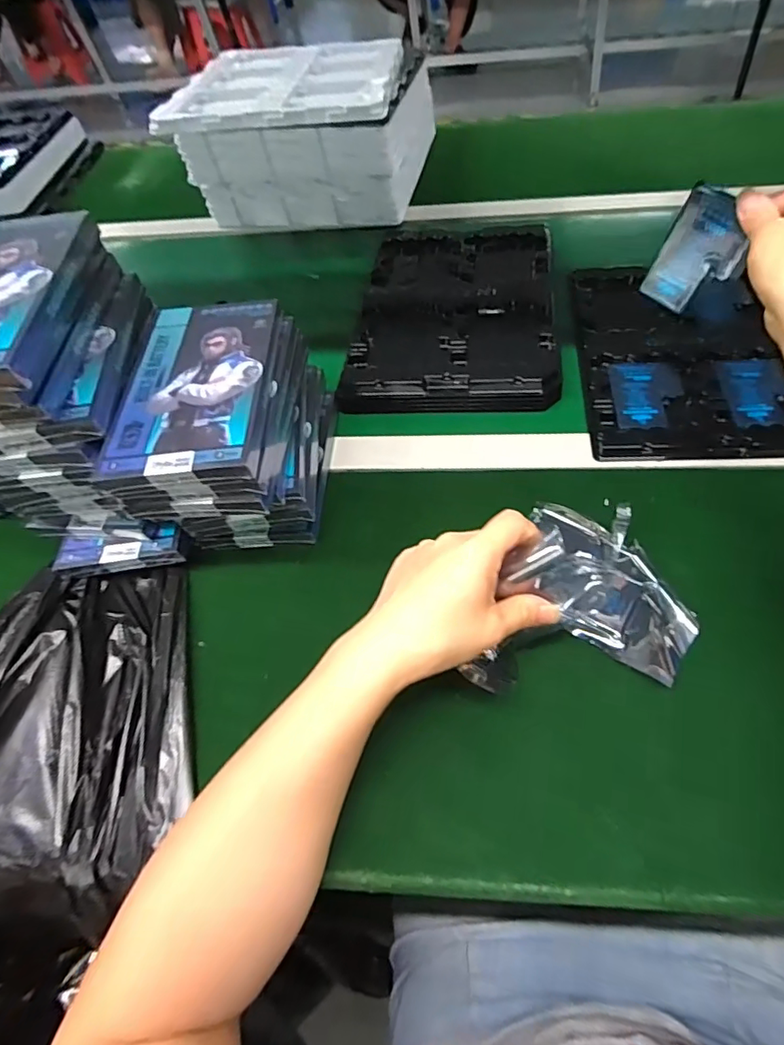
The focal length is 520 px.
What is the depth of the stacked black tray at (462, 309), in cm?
58.1
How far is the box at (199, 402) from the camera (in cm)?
36.8
